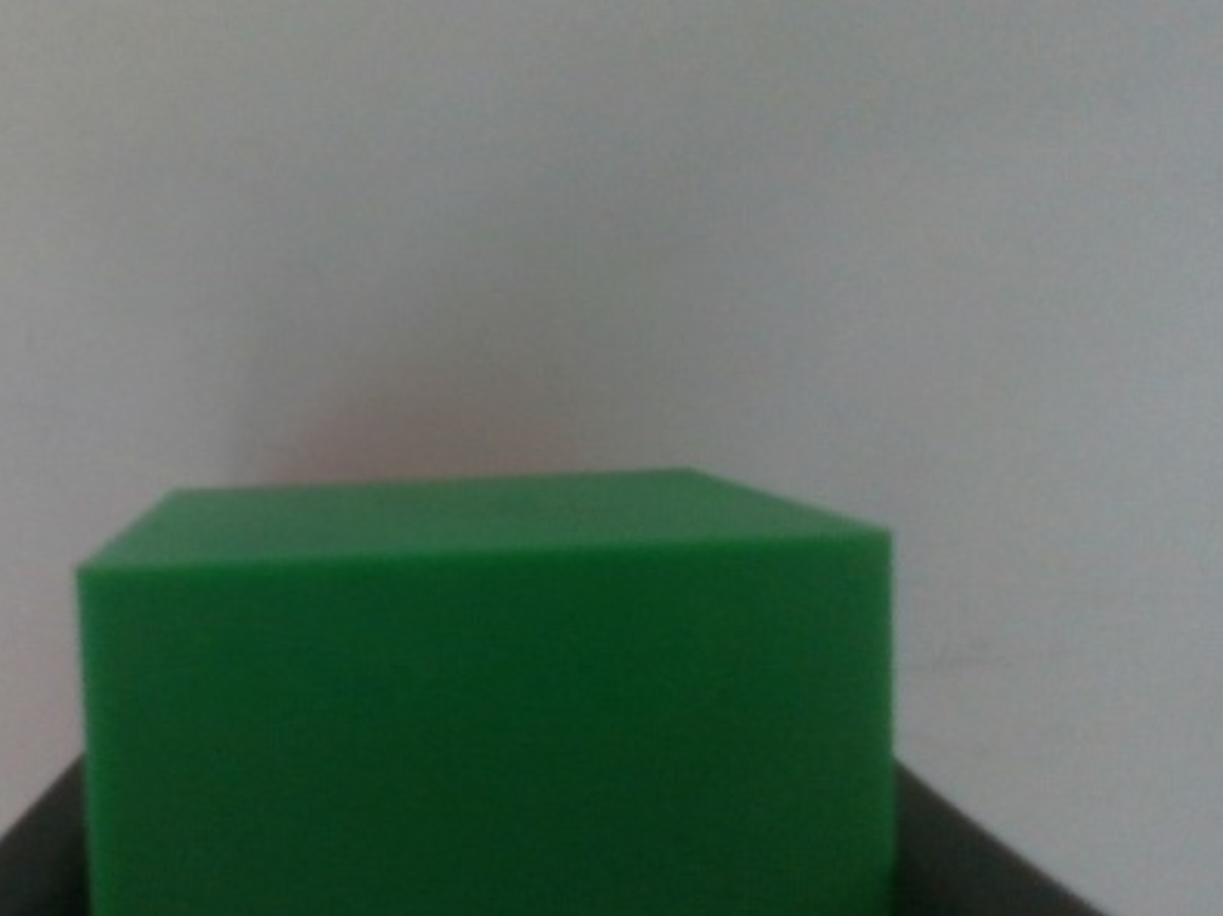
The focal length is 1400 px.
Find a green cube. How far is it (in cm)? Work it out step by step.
Location: (487, 744)
Edge pixels: (85, 758), (890, 758)
Apparent size = 890 - 85 = 805 px
True size ≈ 6.0 cm
Depth = focal length * true size / apparent size = 1400 * 6.0 / 805 = 10.4 cm
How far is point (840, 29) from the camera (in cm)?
19.2
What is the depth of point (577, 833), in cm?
10.4
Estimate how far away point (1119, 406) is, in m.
0.195
